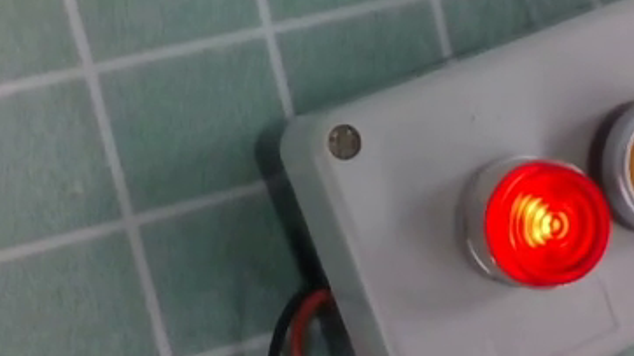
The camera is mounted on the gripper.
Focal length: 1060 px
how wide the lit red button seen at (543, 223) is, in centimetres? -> 2.8 centimetres
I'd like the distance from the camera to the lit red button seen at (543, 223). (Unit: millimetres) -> 205 millimetres
